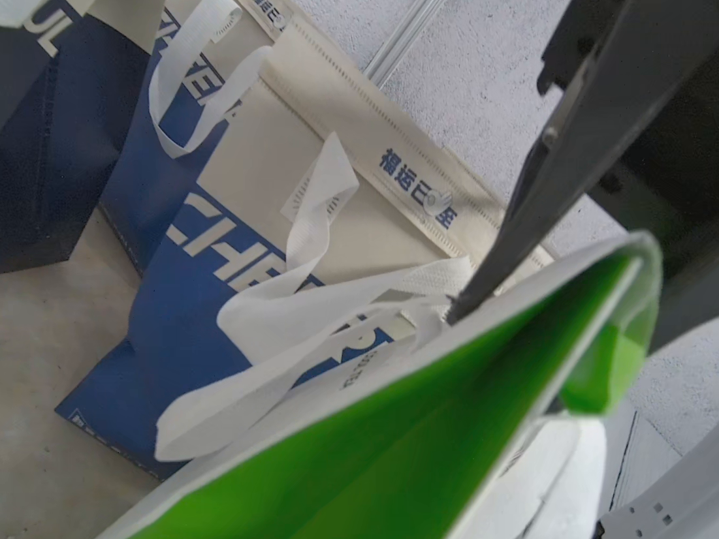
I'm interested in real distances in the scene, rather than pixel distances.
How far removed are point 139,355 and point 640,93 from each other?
23.1 centimetres

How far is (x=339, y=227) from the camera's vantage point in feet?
0.740

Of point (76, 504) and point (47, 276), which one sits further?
point (47, 276)

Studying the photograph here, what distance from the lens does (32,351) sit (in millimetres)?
262

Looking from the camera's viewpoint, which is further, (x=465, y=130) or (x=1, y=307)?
(x=465, y=130)

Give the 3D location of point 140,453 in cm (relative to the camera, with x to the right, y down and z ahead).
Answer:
(-13.3, 10.4, 24.4)

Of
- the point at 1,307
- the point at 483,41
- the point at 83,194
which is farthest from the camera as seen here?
the point at 483,41

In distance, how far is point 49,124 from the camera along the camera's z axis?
24.2 cm

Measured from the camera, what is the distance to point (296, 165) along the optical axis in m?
0.214

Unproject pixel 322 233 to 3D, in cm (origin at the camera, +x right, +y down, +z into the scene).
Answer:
(-1.9, -1.5, 21.6)

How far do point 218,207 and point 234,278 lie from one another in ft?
0.110

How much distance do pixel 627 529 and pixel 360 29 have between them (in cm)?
77.4

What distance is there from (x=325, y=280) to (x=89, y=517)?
0.594 ft

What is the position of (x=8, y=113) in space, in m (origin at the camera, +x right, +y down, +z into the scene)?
(-0.180, -0.074, 0.219)

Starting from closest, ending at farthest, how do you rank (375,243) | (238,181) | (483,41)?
1. (238,181)
2. (375,243)
3. (483,41)

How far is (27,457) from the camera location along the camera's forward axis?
217 mm

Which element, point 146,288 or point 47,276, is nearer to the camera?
point 146,288

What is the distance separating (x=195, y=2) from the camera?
394mm

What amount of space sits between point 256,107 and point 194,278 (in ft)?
0.269

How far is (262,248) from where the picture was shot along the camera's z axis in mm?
218

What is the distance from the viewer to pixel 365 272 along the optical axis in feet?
0.769

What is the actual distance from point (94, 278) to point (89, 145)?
0.382 ft

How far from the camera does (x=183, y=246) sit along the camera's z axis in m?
0.212
